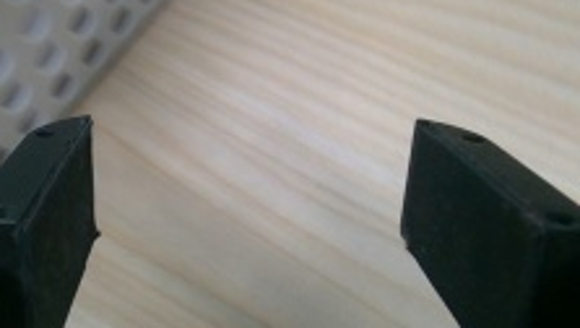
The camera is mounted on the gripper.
does the camera sit more than 6 cm from the spot at pixel (487,162)
Return a boolean. true
Measure the straight-line distance from the spot at pixel (167,183) to the spot at pixel (24,269). Use centimetres. Leave out the unit. 9.9
What's the camera's distance to the spot at pixel (167,183)? Use centimetres. Leave out the unit. 16.3
What's the depth of the spot at pixel (435,313) in this frame? Use centimetres. Leave out the unit. 15.8
Depth-wise, the spot at pixel (107,308) or the spot at pixel (24,269): which comes first? spot at pixel (24,269)
How distant is the spot at pixel (224,180) from the spot at pixel (435,313)? Use centimetres. Leave out the unit. 6.5
